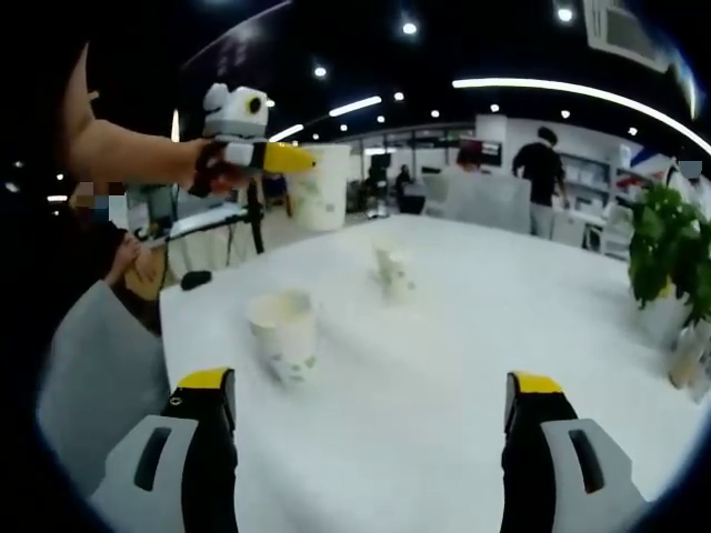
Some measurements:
**What is the true 3D distance from the spot at (428, 208) to the spot at (338, 126)?**
427 centimetres

**What is the true 3D distance from the spot at (357, 202) to the spot at (437, 247)?**
516 centimetres

**What is the true 3D distance from the spot at (543, 281) to the spot at (361, 93)?**
477 centimetres

**Depth reading at the spot at (437, 247)?**
72 centimetres

**Tell me the distance from the viewpoint to the spot at (357, 202).**
562 centimetres

**Is it the spot at (543, 281) or the spot at (361, 93) that's farther from the camera?**
The spot at (361, 93)

**When you look at this picture and think about how far things are from the camera, which would you say is nearer, the spot at (428, 208) or the spot at (169, 288)?**
The spot at (169, 288)

**Please report the distance between the lens and the spot at (338, 126).**
521 centimetres

